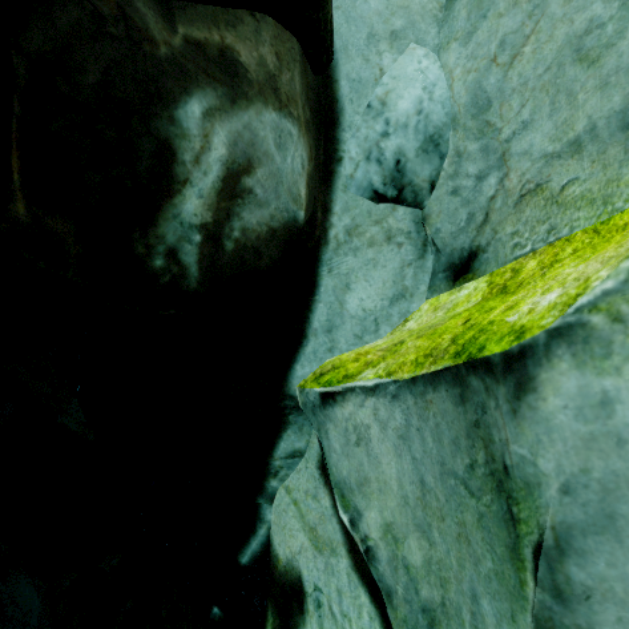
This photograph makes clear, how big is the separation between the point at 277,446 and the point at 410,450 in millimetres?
1047

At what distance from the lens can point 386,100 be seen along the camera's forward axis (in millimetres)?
1575

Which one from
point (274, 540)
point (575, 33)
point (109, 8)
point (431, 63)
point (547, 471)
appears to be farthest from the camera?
point (274, 540)

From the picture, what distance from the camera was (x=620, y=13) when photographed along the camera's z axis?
3.89ft

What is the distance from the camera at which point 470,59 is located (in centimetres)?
149

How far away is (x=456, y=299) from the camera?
1.45 m

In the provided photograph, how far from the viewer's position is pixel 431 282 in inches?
65.1

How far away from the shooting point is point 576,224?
1.18m

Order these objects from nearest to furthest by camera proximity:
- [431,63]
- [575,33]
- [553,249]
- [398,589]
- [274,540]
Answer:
1. [398,589]
2. [553,249]
3. [575,33]
4. [431,63]
5. [274,540]

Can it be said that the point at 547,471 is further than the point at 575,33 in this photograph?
No

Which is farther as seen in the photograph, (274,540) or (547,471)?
(274,540)

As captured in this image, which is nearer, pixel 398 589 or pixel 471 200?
pixel 398 589

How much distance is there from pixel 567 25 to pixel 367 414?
1286 mm

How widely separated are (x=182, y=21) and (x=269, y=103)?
0.86ft

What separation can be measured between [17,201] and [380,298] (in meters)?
1.15

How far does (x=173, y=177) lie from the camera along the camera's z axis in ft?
3.70

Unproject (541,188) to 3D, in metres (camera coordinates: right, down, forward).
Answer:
(0.71, -0.39, 1.31)

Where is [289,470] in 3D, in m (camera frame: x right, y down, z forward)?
(-0.12, 0.76, 2.01)

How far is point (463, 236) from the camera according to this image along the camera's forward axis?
5.01 feet

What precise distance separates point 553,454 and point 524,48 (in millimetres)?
1305

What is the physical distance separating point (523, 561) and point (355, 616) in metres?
1.21

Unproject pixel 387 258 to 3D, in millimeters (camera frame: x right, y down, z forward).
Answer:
(290, -210, 1661)

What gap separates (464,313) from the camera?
1.18 m
